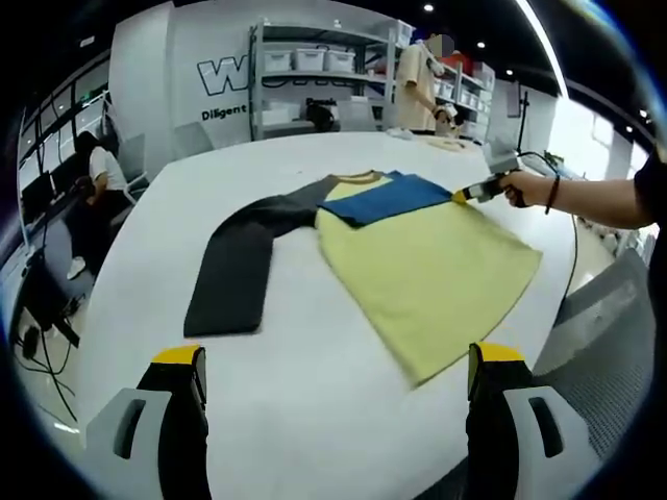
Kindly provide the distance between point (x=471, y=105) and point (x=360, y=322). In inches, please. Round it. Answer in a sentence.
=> The segment joining point (x=471, y=105) and point (x=360, y=322) has a length of 178 inches.
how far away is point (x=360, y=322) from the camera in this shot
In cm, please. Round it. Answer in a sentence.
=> The range from the camera to point (x=360, y=322) is 21 centimeters.
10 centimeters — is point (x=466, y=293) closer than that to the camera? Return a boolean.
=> false
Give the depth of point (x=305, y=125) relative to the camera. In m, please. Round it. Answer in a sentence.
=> From where the picture was taken, point (x=305, y=125) is about 1.95 meters away.
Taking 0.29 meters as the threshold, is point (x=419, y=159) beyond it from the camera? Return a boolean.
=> true
